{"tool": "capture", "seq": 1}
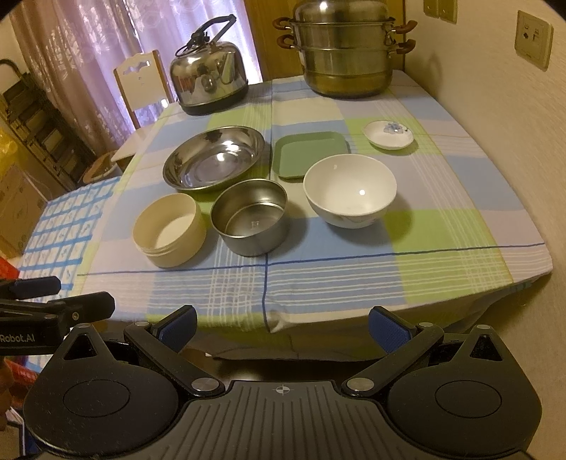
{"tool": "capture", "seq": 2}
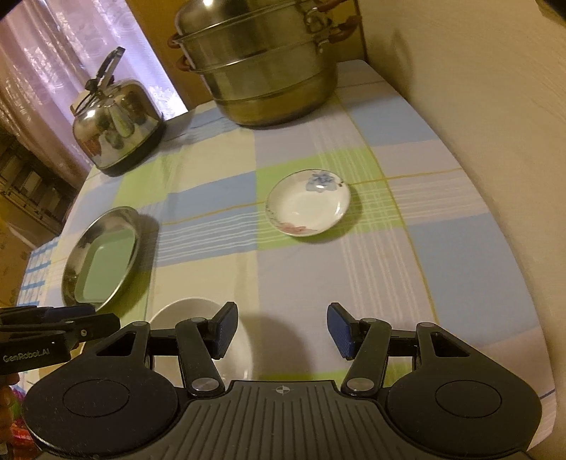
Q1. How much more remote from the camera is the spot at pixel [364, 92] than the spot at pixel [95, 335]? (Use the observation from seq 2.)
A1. 282mm.

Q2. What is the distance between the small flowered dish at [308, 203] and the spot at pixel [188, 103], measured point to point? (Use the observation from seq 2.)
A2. 530mm.

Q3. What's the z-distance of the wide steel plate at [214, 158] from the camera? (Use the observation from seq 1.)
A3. 520mm.

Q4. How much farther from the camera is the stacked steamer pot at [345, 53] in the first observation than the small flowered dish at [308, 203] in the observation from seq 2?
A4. 172mm.

